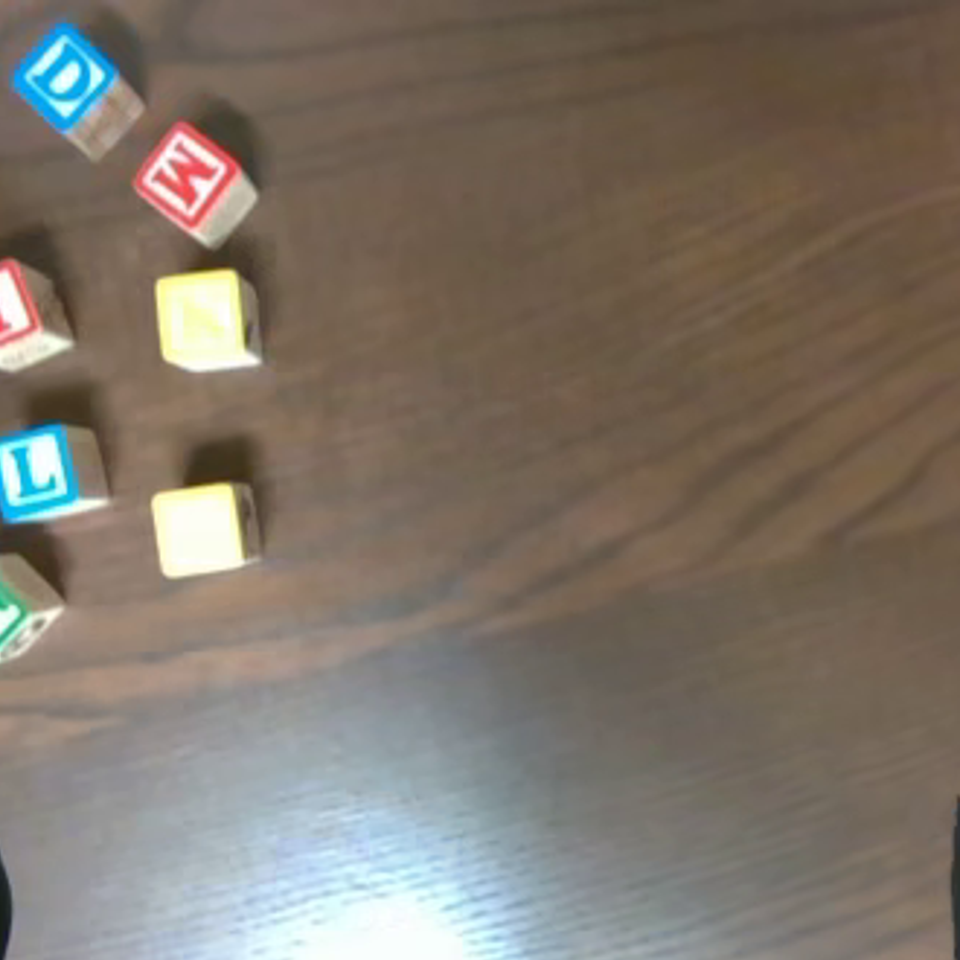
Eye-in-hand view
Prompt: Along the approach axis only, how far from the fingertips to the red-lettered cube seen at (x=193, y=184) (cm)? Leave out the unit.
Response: 29.2

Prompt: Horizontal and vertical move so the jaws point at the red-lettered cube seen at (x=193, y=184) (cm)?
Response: left 9.7, up 4.0

